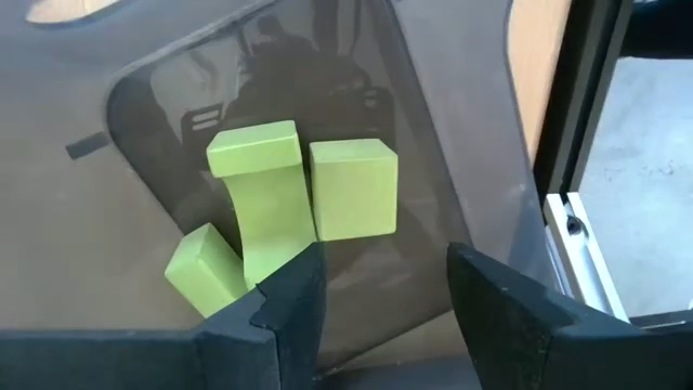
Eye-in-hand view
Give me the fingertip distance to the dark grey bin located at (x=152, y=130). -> About 4.0 in.
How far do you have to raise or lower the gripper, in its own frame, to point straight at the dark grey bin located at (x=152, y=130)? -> 1.3 in up.
